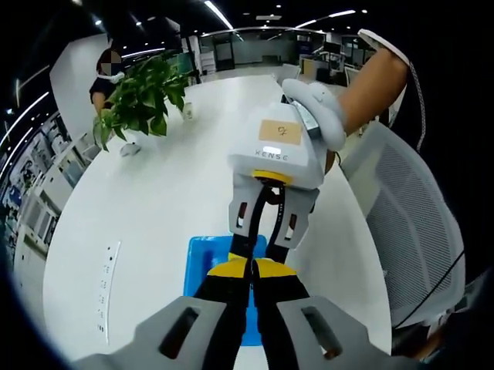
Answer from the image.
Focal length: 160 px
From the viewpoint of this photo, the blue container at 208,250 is 26.8 cm away.
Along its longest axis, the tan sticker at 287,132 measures 2.4 cm.
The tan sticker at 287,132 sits 8.9 cm from the camera.
